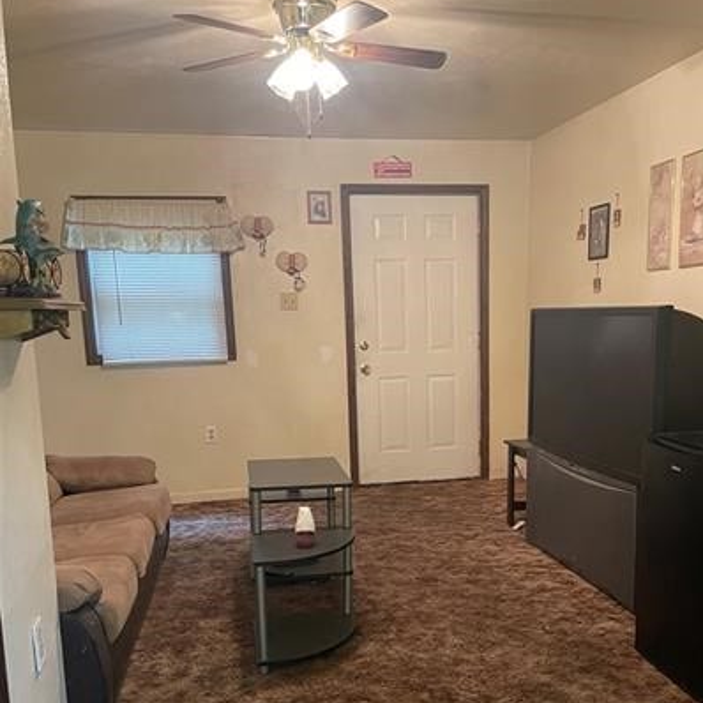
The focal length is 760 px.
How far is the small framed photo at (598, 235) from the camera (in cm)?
457.0
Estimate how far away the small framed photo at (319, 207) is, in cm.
522.7
